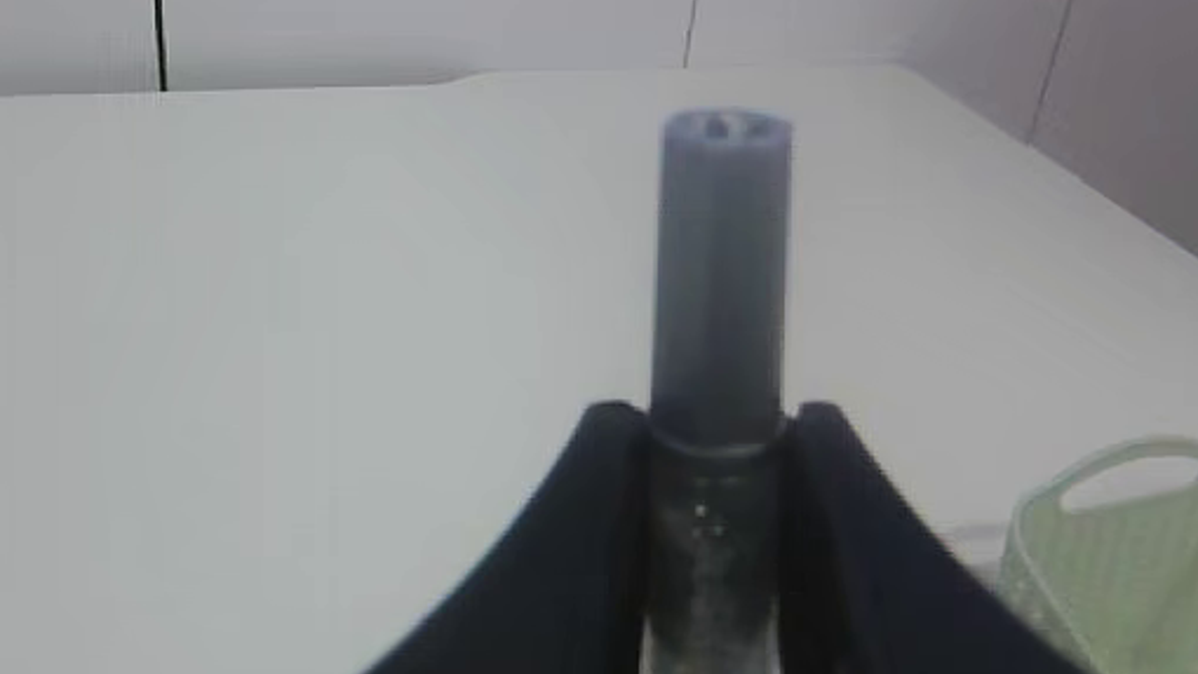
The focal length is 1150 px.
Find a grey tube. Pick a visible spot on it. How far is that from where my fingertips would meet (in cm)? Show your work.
Where the fingertips would meet: at (713, 484), depth ≈ 12.0 cm
Grey tube: at (724, 182), depth ≈ 9.8 cm
Ahead = object depth - fingertip depth = 9.8 - 12.0 = -2.2 cm
Right of the fingertips ≈ 0.1 cm
Down from the fingertips ≈ -3.2 cm
Distance = √(ahead² + right² + down²) = √((-2.2)² + 0.1² + (-3.2)²) = 3.9 cm
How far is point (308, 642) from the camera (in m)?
0.406
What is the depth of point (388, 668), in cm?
7.4
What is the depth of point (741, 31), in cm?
98.8
